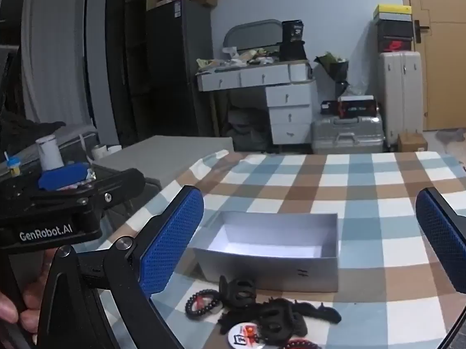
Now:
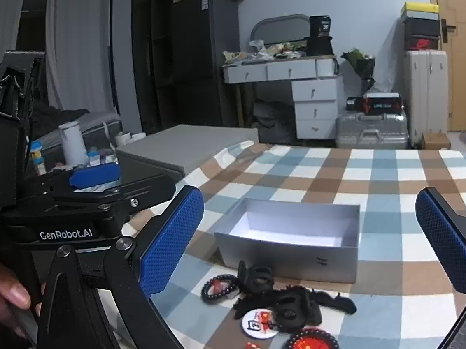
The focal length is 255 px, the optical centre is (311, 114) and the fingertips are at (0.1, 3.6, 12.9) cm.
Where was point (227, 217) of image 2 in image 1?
[205, 231]
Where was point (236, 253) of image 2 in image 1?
[216, 267]
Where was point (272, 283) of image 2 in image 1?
[254, 297]
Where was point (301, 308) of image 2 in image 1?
[285, 321]
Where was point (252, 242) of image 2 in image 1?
[231, 256]
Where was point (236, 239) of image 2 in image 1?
[215, 254]
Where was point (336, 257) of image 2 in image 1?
[316, 268]
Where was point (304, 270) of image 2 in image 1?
[285, 282]
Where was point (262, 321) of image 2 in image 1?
[248, 335]
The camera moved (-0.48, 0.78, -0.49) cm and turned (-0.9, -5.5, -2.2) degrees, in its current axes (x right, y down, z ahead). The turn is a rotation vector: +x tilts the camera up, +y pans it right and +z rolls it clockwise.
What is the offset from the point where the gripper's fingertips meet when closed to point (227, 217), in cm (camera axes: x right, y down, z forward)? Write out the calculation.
Match in image 1: (205, 231)
Lens distortion: too large to triangulate
Depth by eye ≈ 32.3 cm
Right of the camera ≈ -11.8 cm
Down from the camera ≈ 14.5 cm
Offset = (right, down, depth) - fingertips = (-11.8, 14.5, 32.3) - (0.1, 3.6, 12.9) = (-11.9, 10.9, 19.4) cm
Between the fingers? no
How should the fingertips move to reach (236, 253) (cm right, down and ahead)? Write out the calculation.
Match in image 1: (216, 267)
Lens distortion: too large to triangulate
Depth by eye ≈ 29.1 cm
Right of the camera ≈ -10.0 cm
Down from the camera ≈ 18.4 cm
Offset = (right, down, depth) - fingertips = (-10.0, 18.4, 29.1) - (0.1, 3.6, 12.9) = (-10.1, 14.8, 16.2) cm
Between the fingers? no
